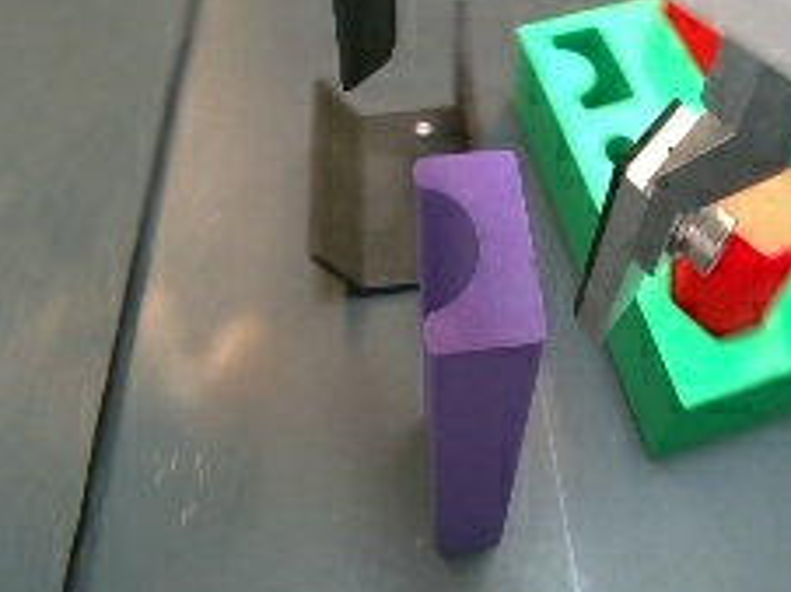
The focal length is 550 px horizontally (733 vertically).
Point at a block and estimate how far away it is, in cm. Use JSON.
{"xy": [481, 292], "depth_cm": 16.5}
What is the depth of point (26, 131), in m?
0.328
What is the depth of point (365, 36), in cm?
15.6
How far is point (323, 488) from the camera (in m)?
0.291
